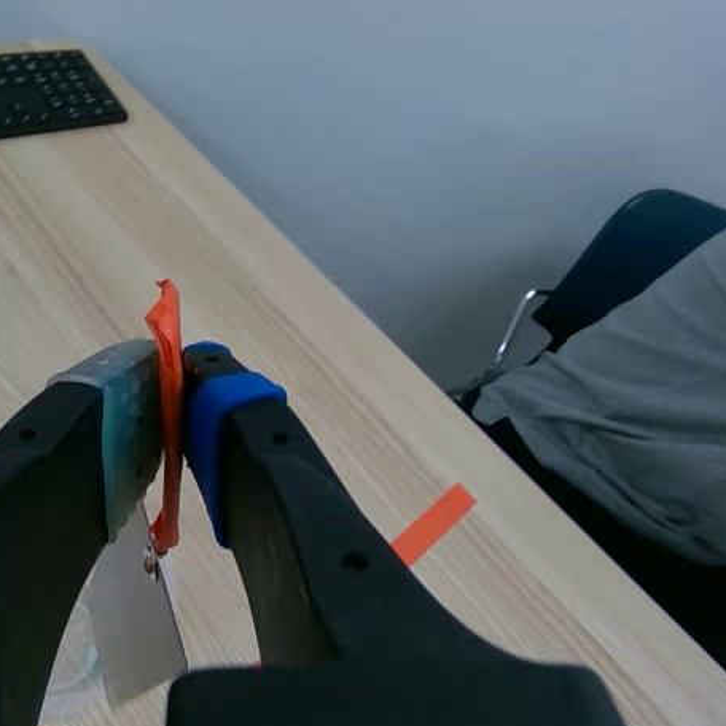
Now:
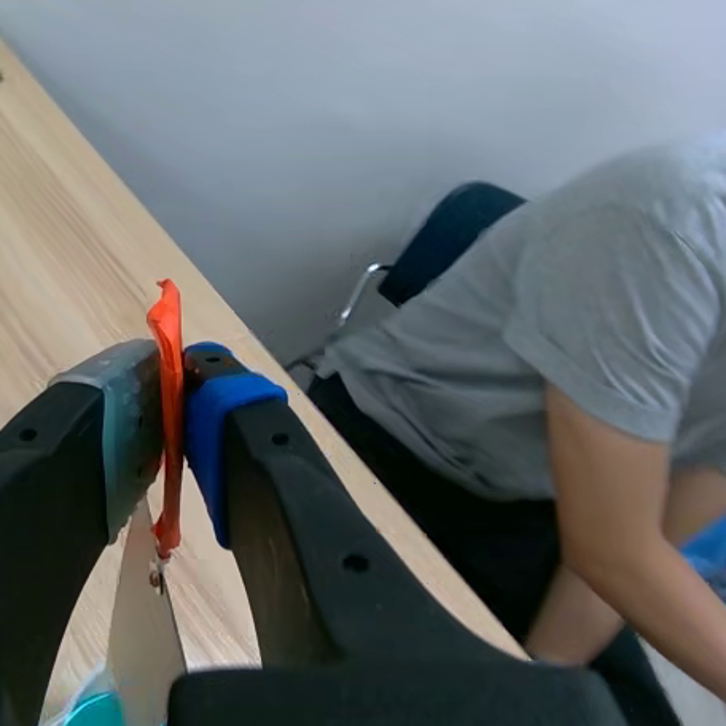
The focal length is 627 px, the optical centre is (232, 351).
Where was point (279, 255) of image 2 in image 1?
[411, 282]
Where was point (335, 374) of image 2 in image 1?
[503, 419]
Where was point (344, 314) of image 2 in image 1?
[501, 348]
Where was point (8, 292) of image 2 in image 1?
hidden
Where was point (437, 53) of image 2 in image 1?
[611, 46]
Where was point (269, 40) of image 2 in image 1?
[414, 50]
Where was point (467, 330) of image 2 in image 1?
[679, 369]
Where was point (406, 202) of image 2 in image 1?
[560, 217]
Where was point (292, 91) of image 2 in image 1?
[436, 104]
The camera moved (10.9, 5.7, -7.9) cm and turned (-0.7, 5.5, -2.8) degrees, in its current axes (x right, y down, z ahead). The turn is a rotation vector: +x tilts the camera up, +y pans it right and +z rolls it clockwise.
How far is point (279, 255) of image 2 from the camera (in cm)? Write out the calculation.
Match in image 1: (411, 282)
Lens distortion: small
With the camera's turn undone = (411, 282) rotated by (0.7, -5.5, 2.8) degrees = (351, 283)
Disparity in x = 351 - 279 = 72 px
Pixels from centre = 351 - 232 = 119 px
Depth = (focal length · move right - pixels from centre · move ahead) / disparity = (627 · 10.9 - 119 · (-7.9)) / 72 = (6834.3 - (-940.1)) / 72 = 7774.4 / 72 = 108.0 cm
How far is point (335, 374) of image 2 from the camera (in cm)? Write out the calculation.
Match in image 1: (503, 419)
Lens distortion: small
With the camera's turn undone = (503, 419) rotated by (0.7, -5.5, 2.8) degrees = (431, 420)
Disparity in x = 431 - 335 = 96 px
Pixels from centre = 431 - 232 = 199 px
Depth = (focal length · move right - pixels from centre · move ahead) / disparity = (627 · 10.9 - 199 · (-7.9)) / 96 = (6834.3 - (-1572.1)) / 96 = 8406.4 / 96 = 87.6 cm
